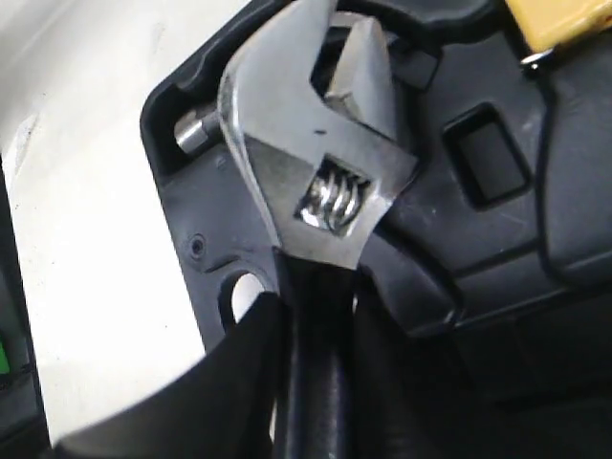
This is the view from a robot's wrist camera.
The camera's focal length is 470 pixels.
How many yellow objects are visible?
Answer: Just one
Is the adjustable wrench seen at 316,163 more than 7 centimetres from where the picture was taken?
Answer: Yes.
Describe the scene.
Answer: A silver adjustable wrench with a dark handle is in front of a black molded plastic case with recesses. The case lies on a white surface, and part of a yellow object shows at the top right. Dark, blurry shapes are in the foreground at the bottom.
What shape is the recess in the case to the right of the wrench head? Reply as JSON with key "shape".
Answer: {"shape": "rectangle"}
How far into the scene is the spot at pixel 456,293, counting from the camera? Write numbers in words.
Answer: Fourteen centimetres.
